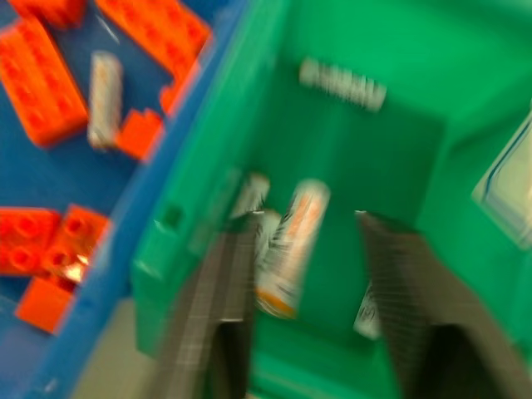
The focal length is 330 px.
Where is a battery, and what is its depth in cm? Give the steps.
Pixel: (108, 72)
Opposite edges: (90, 99), (121, 101)
Size in pixels = sqrt((121 - 90)^2 + (101 - 99)^2) = 31 px
Real size ≈ 1.7 cm
Depth = focal length * real size / size in pixels = 330 * 1.7 / 31 = 18.1 cm
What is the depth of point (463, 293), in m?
0.061
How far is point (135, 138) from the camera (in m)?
0.185
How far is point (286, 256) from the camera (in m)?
0.182
